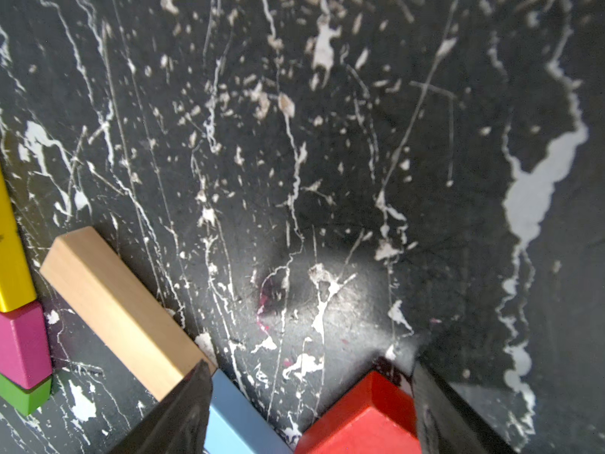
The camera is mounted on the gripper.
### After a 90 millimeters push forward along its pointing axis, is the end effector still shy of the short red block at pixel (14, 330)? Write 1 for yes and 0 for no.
0

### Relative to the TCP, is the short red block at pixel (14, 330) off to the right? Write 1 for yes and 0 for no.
0

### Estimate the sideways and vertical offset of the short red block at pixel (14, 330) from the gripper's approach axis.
174 millimeters to the left, then 26 millimeters down

